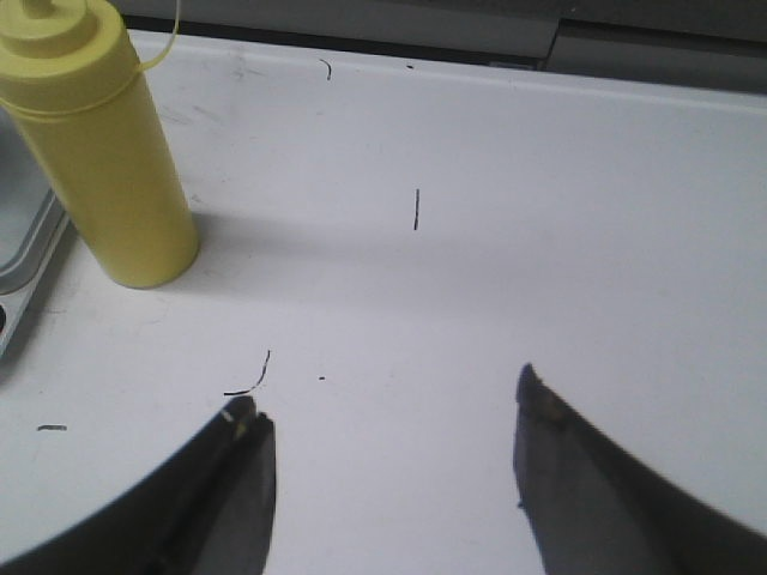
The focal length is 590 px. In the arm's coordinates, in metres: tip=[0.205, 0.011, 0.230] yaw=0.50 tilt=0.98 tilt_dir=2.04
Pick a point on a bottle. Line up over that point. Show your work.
Bottle: at (76, 96)
Spot straight below the gripper: below the image
Offset right in the image ≈ -0.128 m
Offset up in the image ≈ 0.167 m
Image right, in the arm's axes = (cos(yaw), sin(yaw)) = (cos(0.50), sin(0.50)) = (0.878, 0.479)
Image up, in the arm's axes = (-sin(yaw), cos(yaw)) = (-0.479, 0.878)
Move = offset right × image right + offset up × image up = -0.128 × (0.878, 0.479) + 0.167 × (-0.479, 0.878) = (-0.192, 0.085) m
New position = tip + move = (0.205, 0.011) + (-0.192, 0.085) = (0.013, 0.096) m
Distance to move = √((-0.192)² + 0.085²) = 0.210 m
Lined up before moving (within 0.02 m)? 0.210 ≥ 0.02, so no
